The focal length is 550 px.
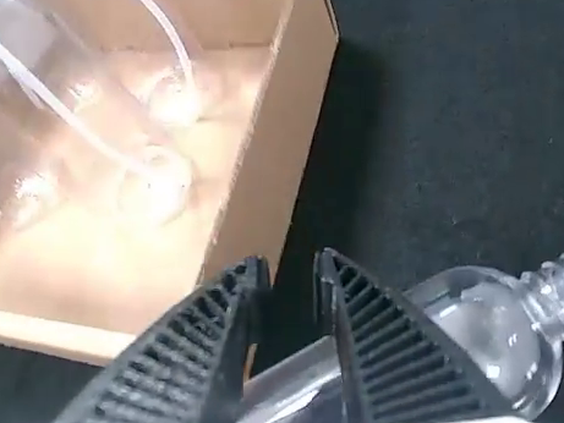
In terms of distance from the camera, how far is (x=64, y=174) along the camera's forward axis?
0.273 meters

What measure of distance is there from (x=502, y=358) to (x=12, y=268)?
212mm

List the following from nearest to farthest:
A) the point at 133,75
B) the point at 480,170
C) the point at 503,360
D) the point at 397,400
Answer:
the point at 397,400 < the point at 503,360 < the point at 480,170 < the point at 133,75

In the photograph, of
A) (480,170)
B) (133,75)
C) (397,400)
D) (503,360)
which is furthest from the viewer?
(133,75)

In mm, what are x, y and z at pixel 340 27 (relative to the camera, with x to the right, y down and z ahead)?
(27, -86, 255)

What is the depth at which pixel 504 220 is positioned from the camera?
7.20 inches

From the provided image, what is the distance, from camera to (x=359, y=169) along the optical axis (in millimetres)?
214

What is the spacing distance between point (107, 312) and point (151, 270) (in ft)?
0.076

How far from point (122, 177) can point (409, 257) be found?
0.459 feet

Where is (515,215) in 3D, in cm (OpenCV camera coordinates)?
(8.0, 0.1, 18.2)

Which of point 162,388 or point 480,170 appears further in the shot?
point 480,170

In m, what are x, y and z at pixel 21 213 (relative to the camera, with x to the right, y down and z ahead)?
(-0.121, 0.001, 0.270)

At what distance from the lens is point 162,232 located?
23.9 centimetres

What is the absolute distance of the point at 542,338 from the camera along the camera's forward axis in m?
0.134

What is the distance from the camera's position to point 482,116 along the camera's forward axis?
205mm

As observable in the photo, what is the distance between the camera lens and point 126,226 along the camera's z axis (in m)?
0.246

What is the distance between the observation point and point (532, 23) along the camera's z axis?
0.709 ft

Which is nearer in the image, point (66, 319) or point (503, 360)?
point (503, 360)

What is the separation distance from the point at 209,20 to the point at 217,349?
20.6cm

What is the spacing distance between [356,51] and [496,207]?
10.0 cm

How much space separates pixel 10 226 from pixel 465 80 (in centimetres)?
21.4

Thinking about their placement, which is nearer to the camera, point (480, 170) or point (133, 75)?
point (480, 170)

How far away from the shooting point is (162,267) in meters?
0.231
